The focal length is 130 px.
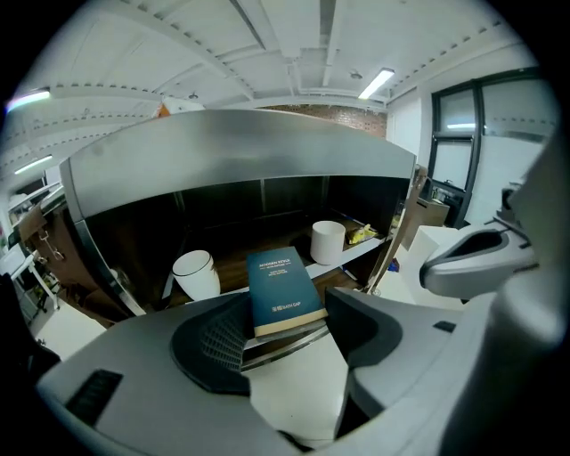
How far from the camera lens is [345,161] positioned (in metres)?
0.185

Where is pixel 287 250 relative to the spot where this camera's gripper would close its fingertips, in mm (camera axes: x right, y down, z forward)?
(-7, -30, 11)

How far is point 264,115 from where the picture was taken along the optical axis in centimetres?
11.7

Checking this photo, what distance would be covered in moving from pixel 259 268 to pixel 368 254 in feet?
1.981

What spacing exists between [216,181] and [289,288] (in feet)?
0.403

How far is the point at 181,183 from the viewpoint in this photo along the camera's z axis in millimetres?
112

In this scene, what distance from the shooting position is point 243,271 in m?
0.317

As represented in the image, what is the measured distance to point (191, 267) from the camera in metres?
0.213

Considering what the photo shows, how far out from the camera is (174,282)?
0.870 feet

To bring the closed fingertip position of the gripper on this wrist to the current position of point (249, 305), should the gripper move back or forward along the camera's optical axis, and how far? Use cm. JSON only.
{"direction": "back", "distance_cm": 2.7}

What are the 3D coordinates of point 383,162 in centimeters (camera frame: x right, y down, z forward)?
(20.1, -13.1, 22.8)

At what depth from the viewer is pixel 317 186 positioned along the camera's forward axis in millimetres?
722

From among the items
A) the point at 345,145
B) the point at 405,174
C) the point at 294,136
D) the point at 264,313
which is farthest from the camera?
the point at 405,174

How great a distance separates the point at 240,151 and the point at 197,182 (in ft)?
0.175

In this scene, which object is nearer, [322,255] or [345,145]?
[345,145]

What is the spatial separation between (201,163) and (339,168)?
0.181m

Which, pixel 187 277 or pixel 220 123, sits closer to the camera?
pixel 220 123

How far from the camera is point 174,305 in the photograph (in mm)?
211

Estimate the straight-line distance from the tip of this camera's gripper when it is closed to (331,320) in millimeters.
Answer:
42

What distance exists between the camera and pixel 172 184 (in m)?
0.108

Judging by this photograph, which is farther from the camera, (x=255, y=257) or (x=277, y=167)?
(x=277, y=167)

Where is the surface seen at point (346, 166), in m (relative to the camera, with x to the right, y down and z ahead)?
(0.093, -0.091, 0.190)

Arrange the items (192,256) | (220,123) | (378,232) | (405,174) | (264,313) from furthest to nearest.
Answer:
(378,232), (405,174), (192,256), (220,123), (264,313)

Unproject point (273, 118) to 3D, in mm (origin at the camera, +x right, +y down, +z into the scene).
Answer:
(-13, -115, 122)

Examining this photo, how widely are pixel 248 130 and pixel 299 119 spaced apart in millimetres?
62

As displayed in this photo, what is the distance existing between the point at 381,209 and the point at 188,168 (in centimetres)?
58.1

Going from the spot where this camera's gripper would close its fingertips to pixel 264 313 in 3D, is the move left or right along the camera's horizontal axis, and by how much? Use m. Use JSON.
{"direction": "left", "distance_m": 0.023}
